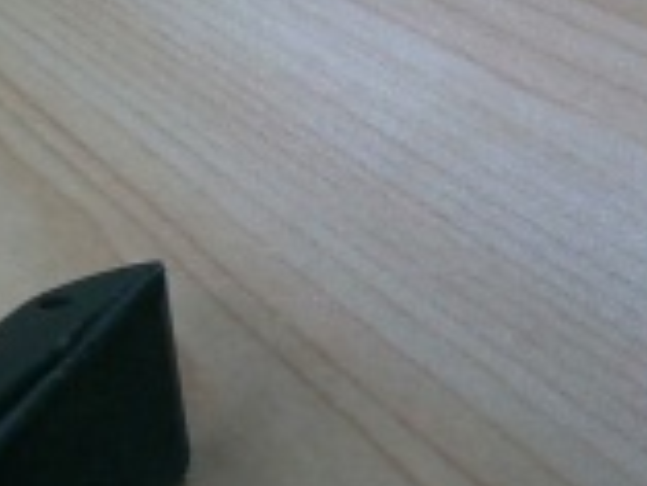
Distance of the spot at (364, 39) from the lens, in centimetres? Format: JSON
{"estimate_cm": 12.4}
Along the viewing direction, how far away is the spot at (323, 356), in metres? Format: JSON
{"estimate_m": 0.106}
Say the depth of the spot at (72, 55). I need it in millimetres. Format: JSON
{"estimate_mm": 132}
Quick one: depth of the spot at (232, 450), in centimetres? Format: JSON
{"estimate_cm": 10.3}
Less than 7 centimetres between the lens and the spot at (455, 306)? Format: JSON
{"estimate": false}
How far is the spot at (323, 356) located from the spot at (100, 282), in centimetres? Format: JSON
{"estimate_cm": 3.1}
